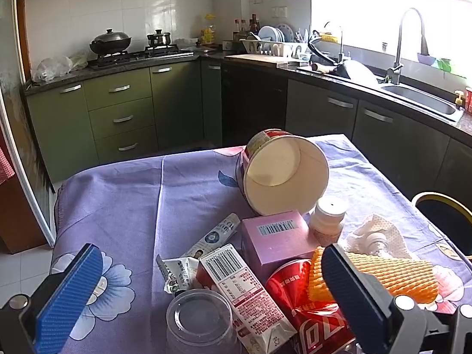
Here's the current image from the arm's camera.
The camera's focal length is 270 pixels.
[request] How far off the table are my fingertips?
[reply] The drop is 17.9 cm.
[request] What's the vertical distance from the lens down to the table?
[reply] The camera is at 27.8 cm.
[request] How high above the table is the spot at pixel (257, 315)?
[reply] It's 6.1 cm up.
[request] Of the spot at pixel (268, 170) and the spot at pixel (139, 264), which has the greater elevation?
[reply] The spot at pixel (268, 170) is higher.
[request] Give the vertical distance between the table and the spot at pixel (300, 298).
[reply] Its height is 5.7 cm.
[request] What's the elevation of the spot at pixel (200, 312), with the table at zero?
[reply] Its height is 7.9 cm.
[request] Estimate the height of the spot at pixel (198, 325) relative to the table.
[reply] Its height is 7.9 cm.
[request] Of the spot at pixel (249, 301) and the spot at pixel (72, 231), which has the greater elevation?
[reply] The spot at pixel (249, 301) is higher.
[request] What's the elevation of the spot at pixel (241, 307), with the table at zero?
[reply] It's 6.4 cm up.
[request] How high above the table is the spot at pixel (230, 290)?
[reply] It's 6.9 cm up.
